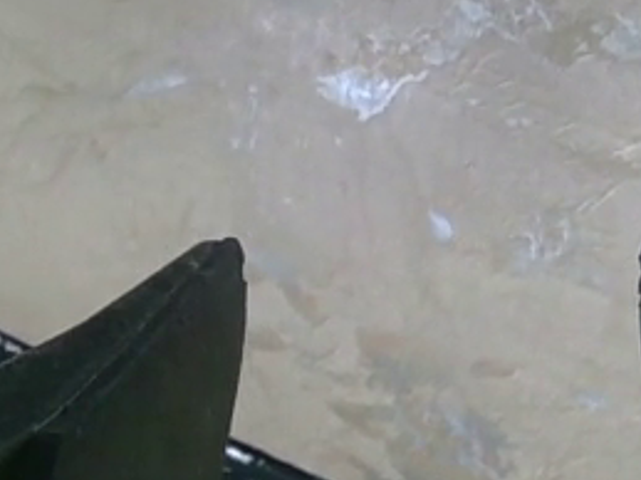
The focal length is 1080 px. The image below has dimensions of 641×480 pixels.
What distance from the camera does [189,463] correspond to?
12.2 cm

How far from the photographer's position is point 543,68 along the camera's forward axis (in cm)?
29.5

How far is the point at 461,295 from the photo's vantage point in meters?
0.33

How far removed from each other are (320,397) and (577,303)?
0.10 metres

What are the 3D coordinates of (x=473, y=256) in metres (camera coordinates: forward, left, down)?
(0.326, -0.047, 0.005)

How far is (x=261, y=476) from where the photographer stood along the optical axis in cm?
39.1

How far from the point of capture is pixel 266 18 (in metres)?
0.32

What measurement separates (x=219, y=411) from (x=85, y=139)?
0.25m

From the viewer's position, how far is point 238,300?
0.15 meters

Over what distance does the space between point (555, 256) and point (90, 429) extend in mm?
242

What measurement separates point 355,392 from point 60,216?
11.9 centimetres

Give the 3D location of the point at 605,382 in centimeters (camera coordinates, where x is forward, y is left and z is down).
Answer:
(32.5, -8.7, 4.3)

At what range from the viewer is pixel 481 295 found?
0.33 meters

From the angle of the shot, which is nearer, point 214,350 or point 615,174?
point 214,350

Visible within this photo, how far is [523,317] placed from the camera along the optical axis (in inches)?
12.89

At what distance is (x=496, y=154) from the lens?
0.31 metres

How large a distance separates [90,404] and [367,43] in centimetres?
23.5

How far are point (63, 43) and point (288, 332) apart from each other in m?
0.12

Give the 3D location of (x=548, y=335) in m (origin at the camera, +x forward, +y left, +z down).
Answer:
(0.327, -0.070, 0.029)
